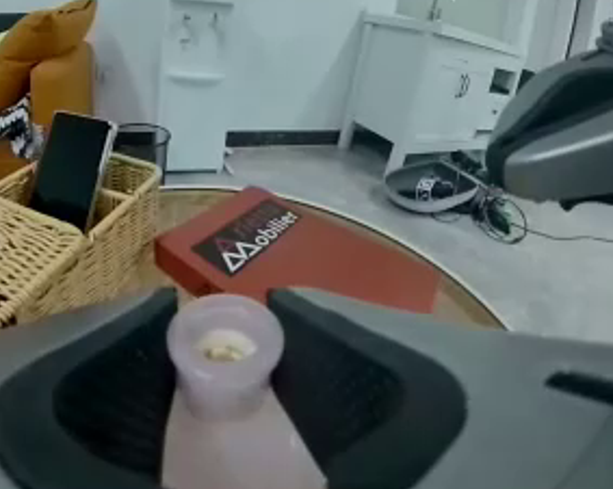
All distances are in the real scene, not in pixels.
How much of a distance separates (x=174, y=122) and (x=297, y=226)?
1.044 meters

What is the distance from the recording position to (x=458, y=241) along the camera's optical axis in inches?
54.90

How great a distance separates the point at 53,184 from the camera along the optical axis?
23.7 cm

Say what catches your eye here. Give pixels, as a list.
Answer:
- small pale pink translucent container (232, 433)

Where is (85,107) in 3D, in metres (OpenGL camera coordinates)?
(-0.783, 0.456, -0.913)

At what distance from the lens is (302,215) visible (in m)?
0.394

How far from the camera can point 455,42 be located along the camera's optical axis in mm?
1348

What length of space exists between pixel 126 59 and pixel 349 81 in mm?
1248

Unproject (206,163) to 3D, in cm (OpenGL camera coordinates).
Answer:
(-43.4, 34.7, -136.3)

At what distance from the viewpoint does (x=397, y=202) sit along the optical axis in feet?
4.850

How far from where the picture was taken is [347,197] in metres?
1.490

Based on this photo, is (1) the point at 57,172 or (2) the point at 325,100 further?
(2) the point at 325,100

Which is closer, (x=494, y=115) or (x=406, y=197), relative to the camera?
(x=406, y=197)

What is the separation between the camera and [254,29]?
1303 millimetres

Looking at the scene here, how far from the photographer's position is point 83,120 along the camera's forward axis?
232mm

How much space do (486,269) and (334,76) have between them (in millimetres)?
1222

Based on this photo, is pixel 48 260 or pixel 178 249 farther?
pixel 178 249

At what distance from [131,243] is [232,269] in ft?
0.313
